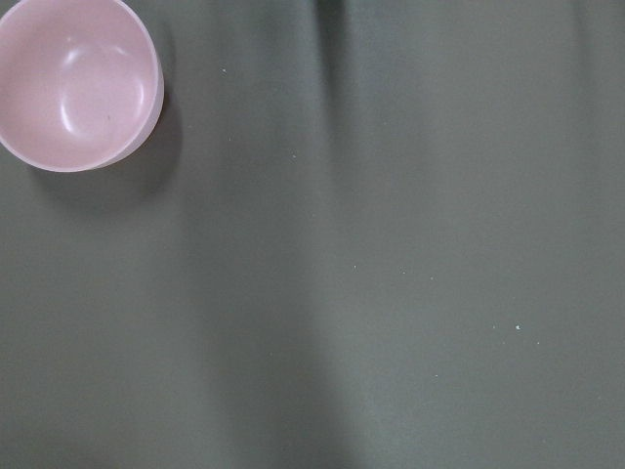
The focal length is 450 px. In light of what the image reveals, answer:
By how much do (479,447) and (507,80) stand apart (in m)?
0.29

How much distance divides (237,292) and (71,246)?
0.480 ft

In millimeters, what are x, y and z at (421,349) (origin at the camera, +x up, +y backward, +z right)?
(-93, -361, 86)

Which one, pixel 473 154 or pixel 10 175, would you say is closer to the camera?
pixel 473 154

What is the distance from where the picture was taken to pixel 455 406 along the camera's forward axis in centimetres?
36.0

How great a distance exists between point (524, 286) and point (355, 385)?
0.509 ft

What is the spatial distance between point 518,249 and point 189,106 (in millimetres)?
289

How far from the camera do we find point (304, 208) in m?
0.37

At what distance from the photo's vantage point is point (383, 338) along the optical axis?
363mm

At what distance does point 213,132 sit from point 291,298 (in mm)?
151

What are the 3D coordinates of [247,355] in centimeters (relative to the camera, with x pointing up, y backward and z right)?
(-10.0, -37.0, -5.4)

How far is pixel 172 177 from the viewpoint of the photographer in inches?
14.75

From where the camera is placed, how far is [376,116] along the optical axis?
36.4 cm

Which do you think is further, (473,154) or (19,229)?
(19,229)

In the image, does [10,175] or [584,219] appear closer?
[584,219]

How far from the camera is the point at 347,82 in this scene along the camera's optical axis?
0.36 meters

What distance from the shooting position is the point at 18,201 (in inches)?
15.09

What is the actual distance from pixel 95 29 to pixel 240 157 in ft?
0.51

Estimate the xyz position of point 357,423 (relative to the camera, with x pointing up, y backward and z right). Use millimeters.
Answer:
(-154, -365, 36)

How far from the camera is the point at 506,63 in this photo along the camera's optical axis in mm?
357

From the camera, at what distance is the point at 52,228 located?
38.1 centimetres
